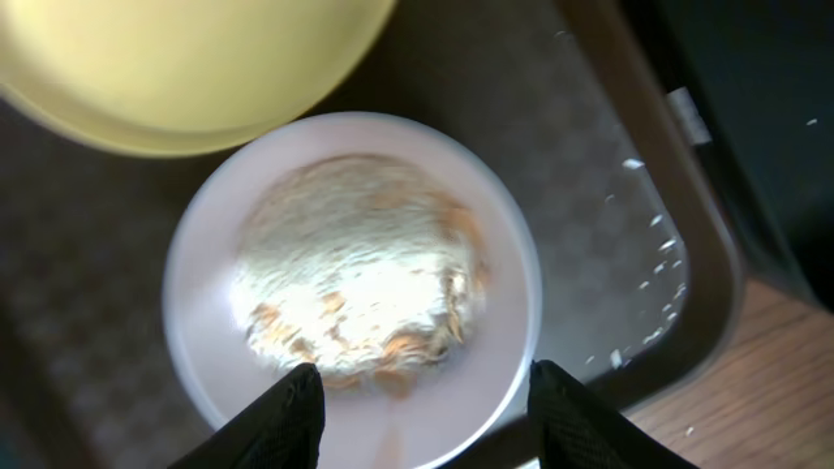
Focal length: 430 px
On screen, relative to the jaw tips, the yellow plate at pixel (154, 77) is higher.
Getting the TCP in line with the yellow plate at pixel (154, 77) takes 110 mm to the left and 54 mm up.
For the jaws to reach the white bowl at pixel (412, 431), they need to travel 2 mm to the left, 68 mm down and 43 mm forward.
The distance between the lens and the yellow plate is 175 mm.
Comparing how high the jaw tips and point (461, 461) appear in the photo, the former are higher.
